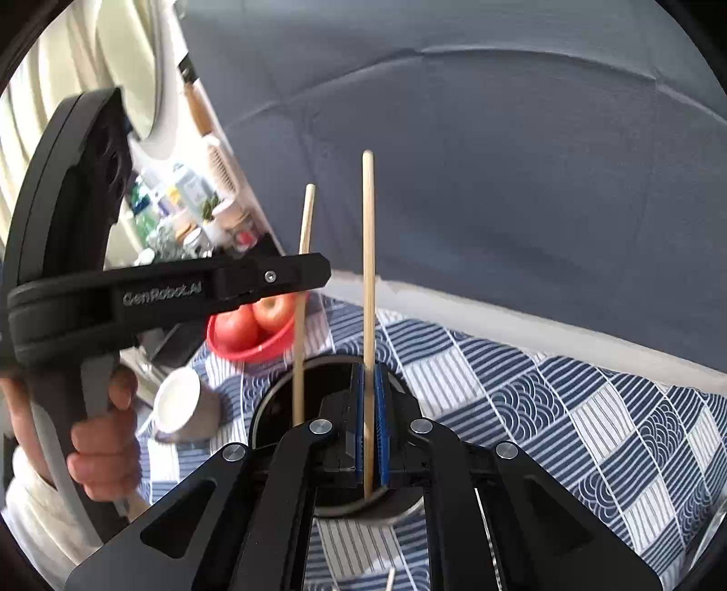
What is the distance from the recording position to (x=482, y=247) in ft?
0.988

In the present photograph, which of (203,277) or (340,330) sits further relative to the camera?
(340,330)

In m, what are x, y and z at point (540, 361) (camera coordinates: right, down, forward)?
(0.217, 0.072, 0.288)

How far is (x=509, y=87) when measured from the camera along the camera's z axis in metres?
0.153

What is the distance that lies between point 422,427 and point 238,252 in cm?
54.5

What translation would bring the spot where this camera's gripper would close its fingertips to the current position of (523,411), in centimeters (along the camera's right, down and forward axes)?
(17.5, 8.4, 12.6)

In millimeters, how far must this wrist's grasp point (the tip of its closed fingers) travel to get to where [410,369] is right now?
218

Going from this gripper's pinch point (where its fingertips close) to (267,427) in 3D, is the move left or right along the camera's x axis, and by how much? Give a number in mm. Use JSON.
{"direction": "left", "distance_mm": 63}

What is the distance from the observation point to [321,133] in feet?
0.975

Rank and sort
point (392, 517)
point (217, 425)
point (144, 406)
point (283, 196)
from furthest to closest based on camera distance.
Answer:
point (144, 406) → point (283, 196) → point (217, 425) → point (392, 517)

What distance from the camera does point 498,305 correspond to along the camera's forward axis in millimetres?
351

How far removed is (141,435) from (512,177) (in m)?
0.661

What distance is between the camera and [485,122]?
0.192m

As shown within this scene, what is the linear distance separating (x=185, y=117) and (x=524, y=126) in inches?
22.92

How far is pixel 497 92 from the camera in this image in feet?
0.534

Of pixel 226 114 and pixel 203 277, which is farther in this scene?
pixel 226 114

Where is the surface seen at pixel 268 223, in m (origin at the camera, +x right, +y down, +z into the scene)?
(-0.191, -0.159, 0.527)

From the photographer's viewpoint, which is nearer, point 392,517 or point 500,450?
point 500,450

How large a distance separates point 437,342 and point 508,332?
98 mm

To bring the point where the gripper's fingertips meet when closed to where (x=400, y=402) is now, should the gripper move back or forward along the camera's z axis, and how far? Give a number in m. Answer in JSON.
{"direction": "back", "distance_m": 0.034}

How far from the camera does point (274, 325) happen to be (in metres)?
0.382

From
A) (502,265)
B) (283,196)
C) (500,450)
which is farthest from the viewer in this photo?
(283,196)

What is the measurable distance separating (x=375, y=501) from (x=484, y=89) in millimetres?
300

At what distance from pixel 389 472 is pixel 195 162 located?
0.661 metres

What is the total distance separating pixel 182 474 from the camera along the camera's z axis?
28.6 centimetres

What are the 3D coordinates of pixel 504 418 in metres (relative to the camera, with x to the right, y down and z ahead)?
(0.154, 0.126, 0.258)

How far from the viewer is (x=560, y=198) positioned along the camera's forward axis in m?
0.201
